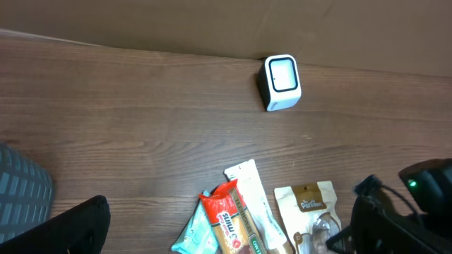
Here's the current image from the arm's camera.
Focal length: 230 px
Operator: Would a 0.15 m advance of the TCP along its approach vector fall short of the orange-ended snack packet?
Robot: yes
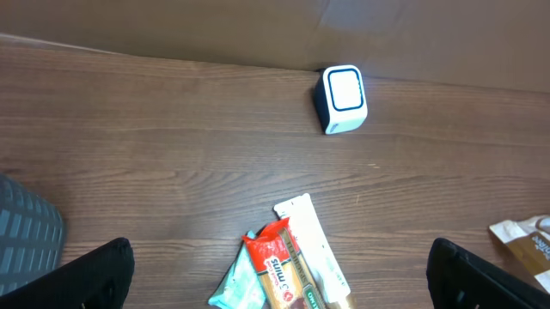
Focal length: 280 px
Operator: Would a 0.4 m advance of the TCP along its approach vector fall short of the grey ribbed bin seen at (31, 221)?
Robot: no
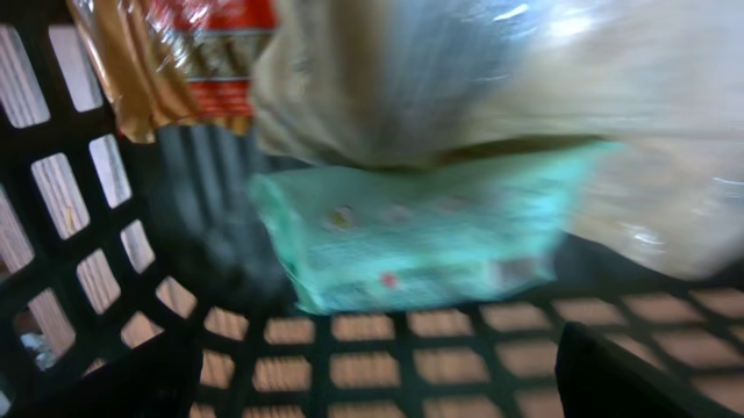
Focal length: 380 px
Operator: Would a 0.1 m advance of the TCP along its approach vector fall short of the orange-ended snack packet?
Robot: no
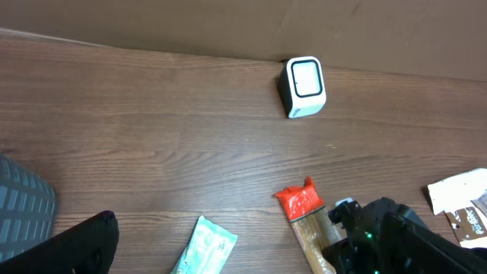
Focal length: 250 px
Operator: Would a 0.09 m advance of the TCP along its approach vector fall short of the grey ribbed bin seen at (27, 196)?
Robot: yes
